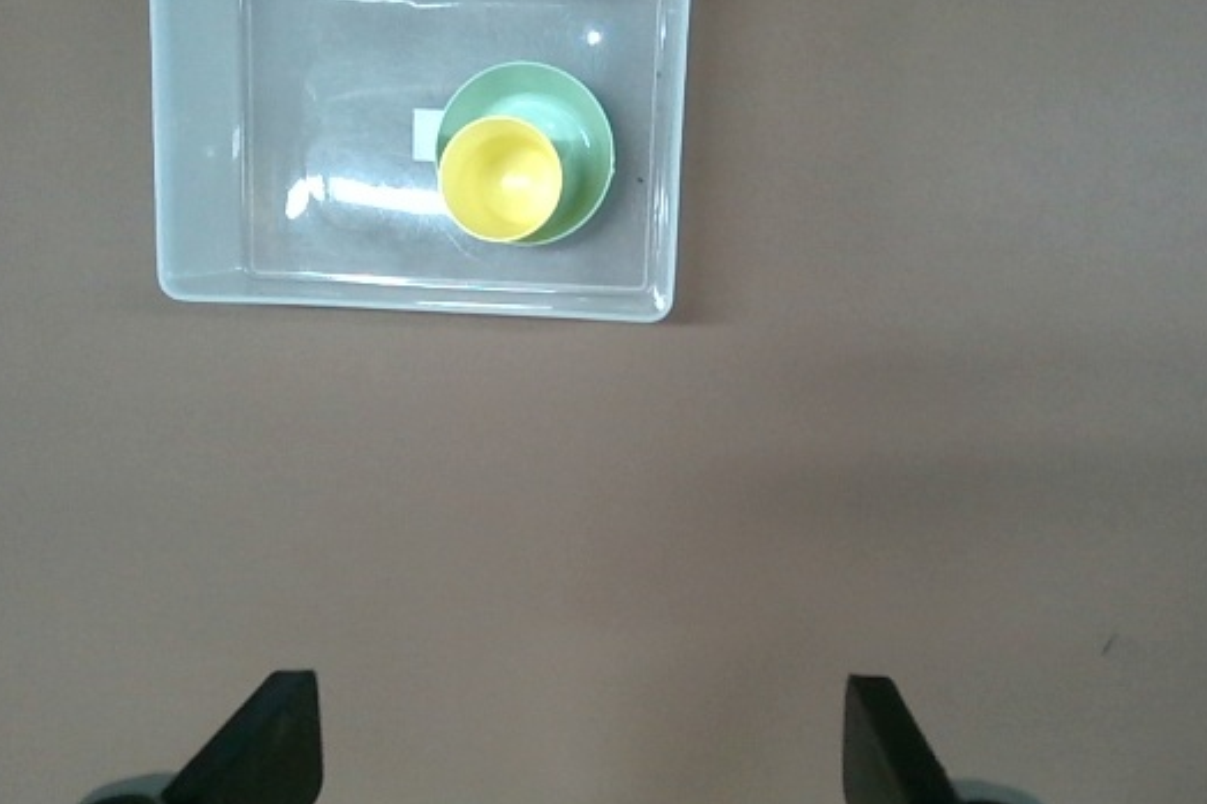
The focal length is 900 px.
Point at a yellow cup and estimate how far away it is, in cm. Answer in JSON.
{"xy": [500, 173], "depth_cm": 56.7}
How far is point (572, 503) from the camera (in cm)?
67.3
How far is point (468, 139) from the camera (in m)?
0.548
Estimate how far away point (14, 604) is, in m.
0.686
